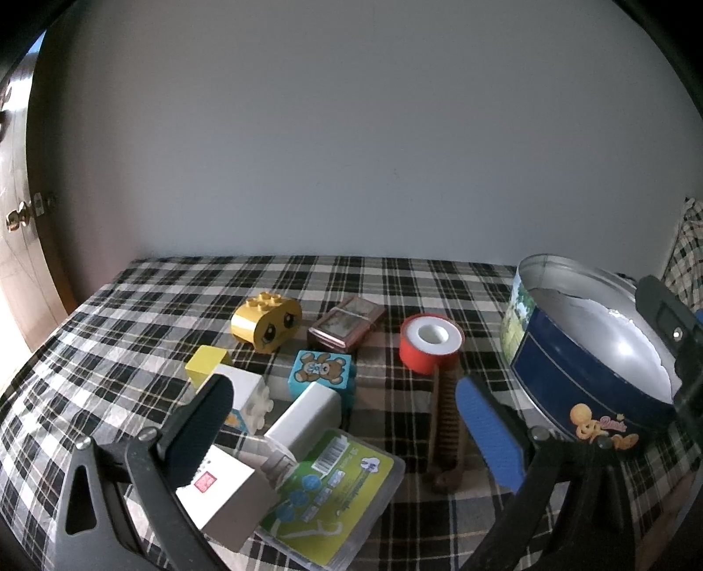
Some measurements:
- From this vantage point, how far off is the yellow face brick seen at x=266, y=323?
[A] 22 cm
[B] 6 cm
[C] 12 cm
- [A] 22 cm
- How far off is the green floss pack seen at x=338, y=479 from whoever took this picture?
[A] 11 cm
[B] 6 cm
[C] 8 cm
- [A] 11 cm
- How far into the scene is the yellow cube seen at x=207, y=365, counting from the camera?
[A] 32 cm
[B] 19 cm
[C] 11 cm
- [B] 19 cm
- Of the two, the teal bear block seen at x=323, y=374 and the brown case seen at x=347, y=327, which is closest to the camera?
[A] the brown case
[B] the teal bear block
- [B] the teal bear block
- For this image, is the camera closer to the red tape roll seen at x=431, y=343 or not, when compared with the wooden comb seen at x=446, y=426?
[A] No
[B] Yes
- [A] No
- Between the green floss pack seen at x=338, y=479 and the surface at x=232, y=483, how far is it?
[A] 10 cm
[B] 5 cm
- [B] 5 cm
- How much farther into the scene does the checked cloth seen at x=132, y=316 lie than the surface at x=371, y=478?
[A] 16 cm
[B] 10 cm
[C] 6 cm
[D] 4 cm
- [A] 16 cm
